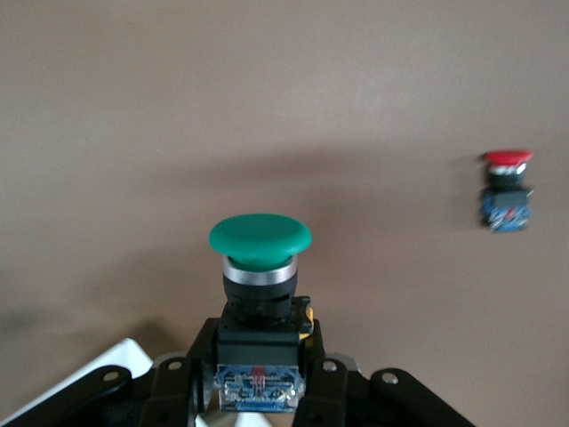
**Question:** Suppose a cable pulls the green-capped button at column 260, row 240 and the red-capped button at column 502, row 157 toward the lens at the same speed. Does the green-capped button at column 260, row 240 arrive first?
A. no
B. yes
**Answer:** B

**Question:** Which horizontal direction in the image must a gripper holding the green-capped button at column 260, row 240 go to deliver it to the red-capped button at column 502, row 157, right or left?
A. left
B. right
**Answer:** B

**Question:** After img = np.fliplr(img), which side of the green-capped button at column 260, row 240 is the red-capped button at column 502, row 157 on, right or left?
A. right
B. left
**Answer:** B

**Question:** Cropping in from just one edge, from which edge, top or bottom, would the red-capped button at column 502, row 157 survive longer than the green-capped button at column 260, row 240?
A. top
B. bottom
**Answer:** B

